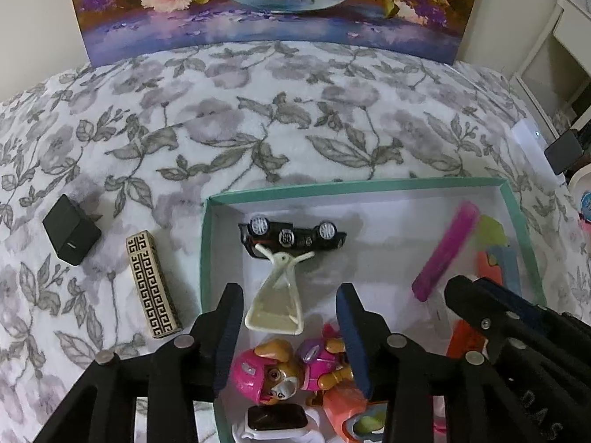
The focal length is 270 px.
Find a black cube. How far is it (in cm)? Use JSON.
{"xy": [69, 231], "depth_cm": 17.0}
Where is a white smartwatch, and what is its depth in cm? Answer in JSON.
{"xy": [275, 429], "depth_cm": 12.4}
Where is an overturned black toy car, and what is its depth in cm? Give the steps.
Position in the image: (293, 234)
Endpoints: (240, 240), (337, 228)
Size in pixels = √((337 - 240)² + (240 - 228)²) = 98 px
Actual size ≈ 6.4 cm
Depth = focal length × actual size / size in pixels = 270 × 6.4 / 98 = 17.6 cm
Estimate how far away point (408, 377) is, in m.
0.061
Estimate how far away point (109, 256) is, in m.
0.194
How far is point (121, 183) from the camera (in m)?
0.221
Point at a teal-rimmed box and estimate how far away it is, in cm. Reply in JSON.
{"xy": [355, 185], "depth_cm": 20.2}
